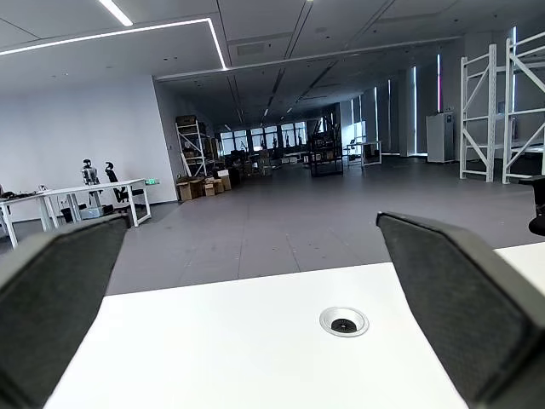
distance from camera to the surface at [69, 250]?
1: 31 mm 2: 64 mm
2
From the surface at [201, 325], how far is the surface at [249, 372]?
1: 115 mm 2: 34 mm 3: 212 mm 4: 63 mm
1
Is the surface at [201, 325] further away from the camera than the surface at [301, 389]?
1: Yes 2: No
1
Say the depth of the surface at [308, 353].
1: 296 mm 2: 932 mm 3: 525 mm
1
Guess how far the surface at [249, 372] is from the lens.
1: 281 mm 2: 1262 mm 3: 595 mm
1
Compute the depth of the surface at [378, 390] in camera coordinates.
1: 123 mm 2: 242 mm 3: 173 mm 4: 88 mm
2
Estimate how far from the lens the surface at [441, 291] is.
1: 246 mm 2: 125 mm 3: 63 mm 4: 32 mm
3
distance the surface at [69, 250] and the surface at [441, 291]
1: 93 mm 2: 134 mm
1
